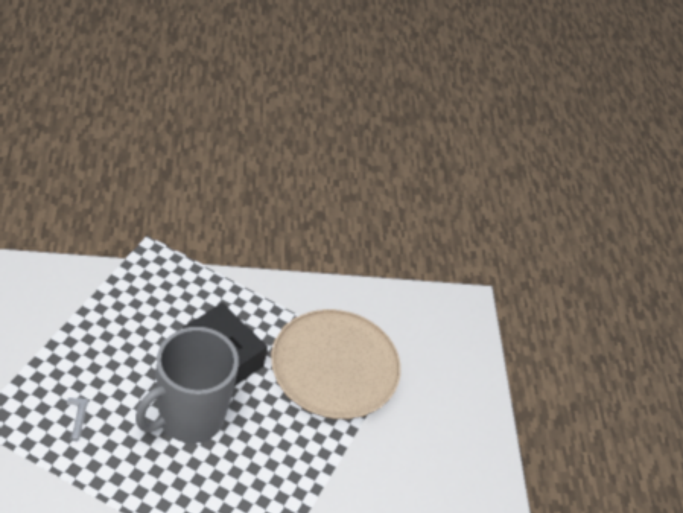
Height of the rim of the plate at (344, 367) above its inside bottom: 0.9 cm
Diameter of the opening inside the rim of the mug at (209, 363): 7.4 cm
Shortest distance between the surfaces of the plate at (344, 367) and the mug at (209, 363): 6.5 cm
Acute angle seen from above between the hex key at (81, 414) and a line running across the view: 89 deg
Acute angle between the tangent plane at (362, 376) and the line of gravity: 90 deg
